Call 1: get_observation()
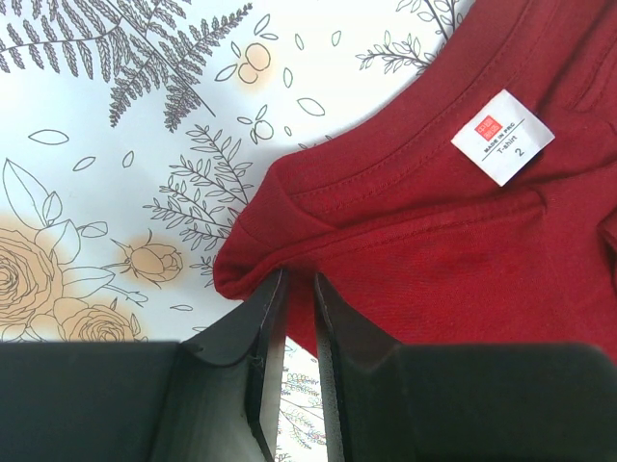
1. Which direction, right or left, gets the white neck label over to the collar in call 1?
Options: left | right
left
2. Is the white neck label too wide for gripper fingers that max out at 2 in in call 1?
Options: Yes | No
No
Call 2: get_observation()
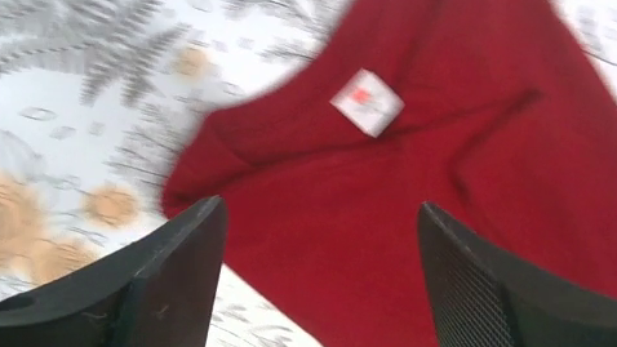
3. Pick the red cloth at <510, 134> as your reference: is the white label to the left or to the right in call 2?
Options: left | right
left
